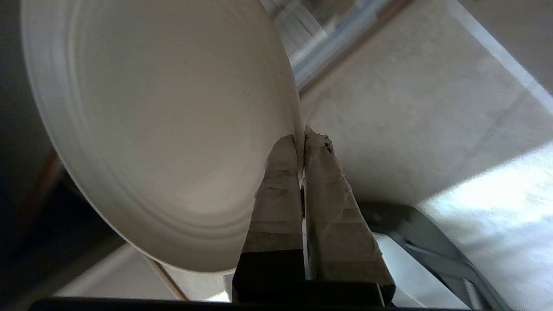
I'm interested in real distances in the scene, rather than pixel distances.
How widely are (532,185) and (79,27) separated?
2.476 feet

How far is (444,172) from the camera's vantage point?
2.024 ft

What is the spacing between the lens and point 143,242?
0.617 ft

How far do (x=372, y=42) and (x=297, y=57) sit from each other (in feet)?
1.06

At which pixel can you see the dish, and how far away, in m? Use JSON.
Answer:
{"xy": [155, 129], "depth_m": 0.193}

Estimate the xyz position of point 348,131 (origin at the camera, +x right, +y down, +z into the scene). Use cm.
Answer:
(17.4, -6.4, 68.4)

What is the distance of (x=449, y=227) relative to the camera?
2.135 feet

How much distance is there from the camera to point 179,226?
0.634 feet

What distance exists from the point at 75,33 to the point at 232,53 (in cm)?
10.3

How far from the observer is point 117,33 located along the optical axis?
17.2cm

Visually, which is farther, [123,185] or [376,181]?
[376,181]

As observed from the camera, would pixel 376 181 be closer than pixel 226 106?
No

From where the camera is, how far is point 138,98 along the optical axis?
0.19m

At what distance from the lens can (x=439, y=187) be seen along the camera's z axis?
2.076ft

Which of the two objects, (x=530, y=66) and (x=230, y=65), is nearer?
(x=230, y=65)

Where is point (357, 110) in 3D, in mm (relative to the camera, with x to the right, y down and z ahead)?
(190, -110, 659)

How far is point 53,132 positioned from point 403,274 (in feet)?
1.65

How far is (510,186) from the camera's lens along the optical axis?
0.57 meters
